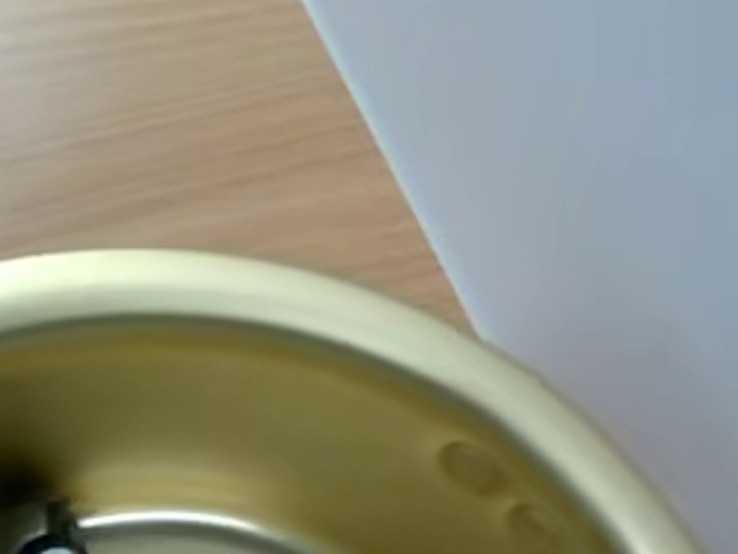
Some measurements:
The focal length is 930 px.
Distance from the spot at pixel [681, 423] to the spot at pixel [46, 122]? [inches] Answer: 6.0 in.
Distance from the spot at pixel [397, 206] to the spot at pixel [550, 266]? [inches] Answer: 2.3 in.
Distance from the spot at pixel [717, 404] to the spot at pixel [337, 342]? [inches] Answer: 2.7 in.
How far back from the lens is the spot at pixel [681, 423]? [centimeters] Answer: 16.0 cm.
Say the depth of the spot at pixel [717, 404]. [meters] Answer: 0.151 m.
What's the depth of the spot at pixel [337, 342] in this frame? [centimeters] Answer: 12.3 cm.
